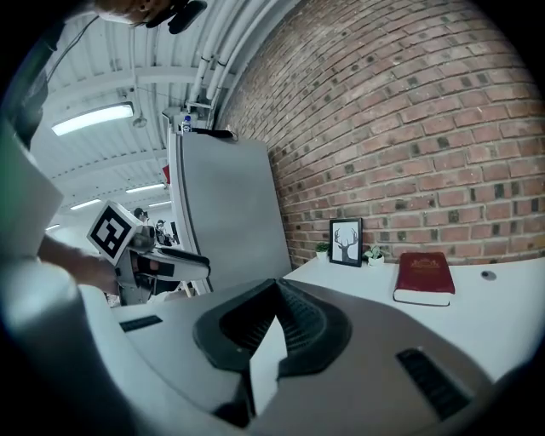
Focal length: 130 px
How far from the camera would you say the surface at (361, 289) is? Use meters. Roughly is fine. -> 0.34 meters
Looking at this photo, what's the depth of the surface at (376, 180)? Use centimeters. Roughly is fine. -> 41 centimeters
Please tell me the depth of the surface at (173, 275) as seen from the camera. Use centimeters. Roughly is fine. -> 15 centimeters
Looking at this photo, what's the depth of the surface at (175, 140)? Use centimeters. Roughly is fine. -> 46 centimeters
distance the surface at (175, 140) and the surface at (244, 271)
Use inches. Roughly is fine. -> 28 inches
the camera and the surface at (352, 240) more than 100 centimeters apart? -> No
